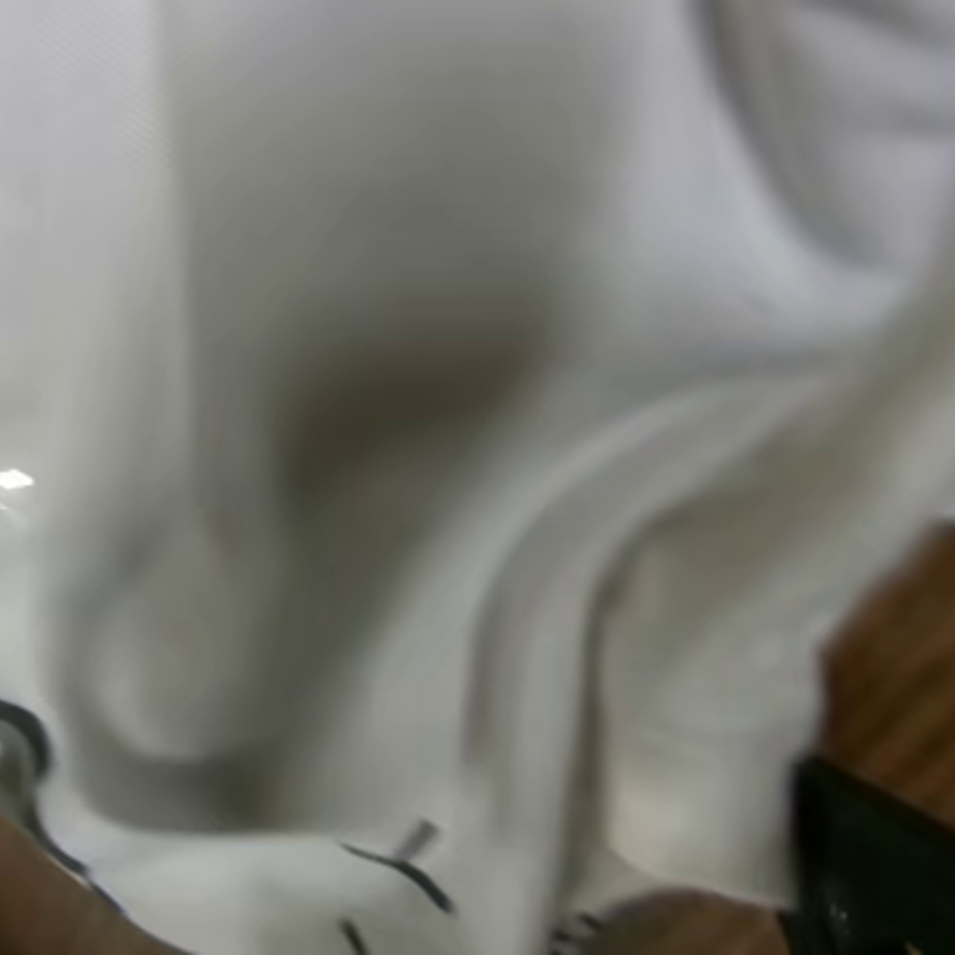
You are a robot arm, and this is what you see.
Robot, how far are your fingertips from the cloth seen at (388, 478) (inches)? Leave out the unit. 1.4
